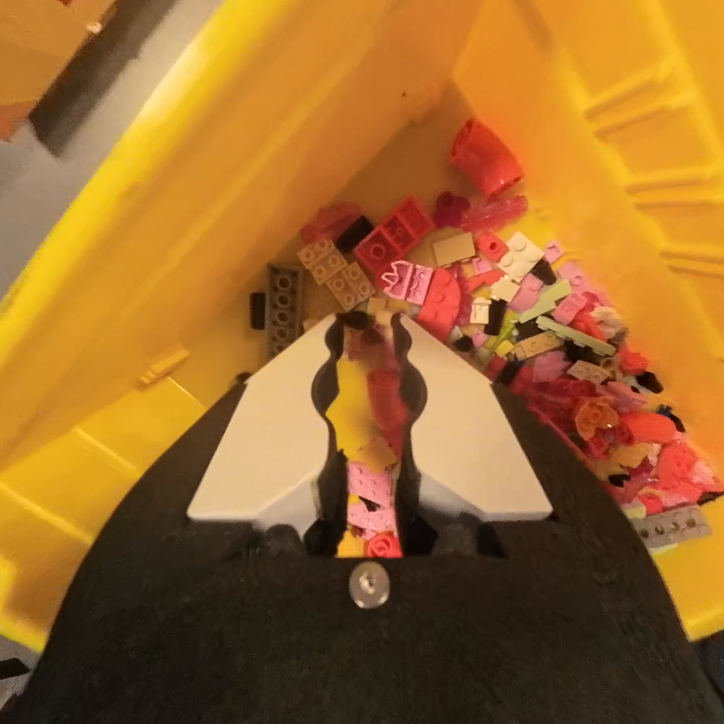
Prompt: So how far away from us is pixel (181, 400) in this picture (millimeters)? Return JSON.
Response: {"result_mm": 175}

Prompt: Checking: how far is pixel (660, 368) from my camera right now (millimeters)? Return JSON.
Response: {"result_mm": 150}

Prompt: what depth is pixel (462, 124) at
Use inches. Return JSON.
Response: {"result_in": 5}

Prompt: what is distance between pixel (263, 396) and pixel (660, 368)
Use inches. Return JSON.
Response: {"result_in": 7}

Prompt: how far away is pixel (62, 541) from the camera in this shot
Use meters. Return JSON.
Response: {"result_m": 0.11}

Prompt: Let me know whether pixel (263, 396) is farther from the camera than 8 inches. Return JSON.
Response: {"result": false}

